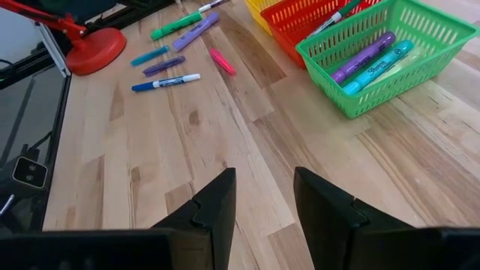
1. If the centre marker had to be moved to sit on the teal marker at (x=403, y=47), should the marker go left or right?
right
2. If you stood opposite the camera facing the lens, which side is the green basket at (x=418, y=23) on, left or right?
left
